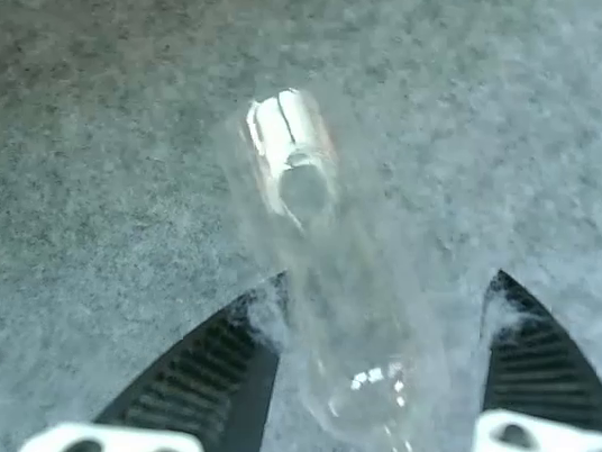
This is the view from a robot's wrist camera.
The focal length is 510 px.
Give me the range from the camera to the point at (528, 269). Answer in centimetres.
Maybe 15.8 centimetres.

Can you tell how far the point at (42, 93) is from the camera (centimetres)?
The camera is 18.6 centimetres from the point at (42, 93).

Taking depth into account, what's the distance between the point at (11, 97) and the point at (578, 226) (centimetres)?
My estimate is 20.0 centimetres.

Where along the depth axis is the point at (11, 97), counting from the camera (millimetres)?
Roughly 187 millimetres from the viewpoint.

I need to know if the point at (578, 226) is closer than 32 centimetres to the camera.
Yep.

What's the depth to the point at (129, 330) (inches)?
Estimated at 6.9 inches.

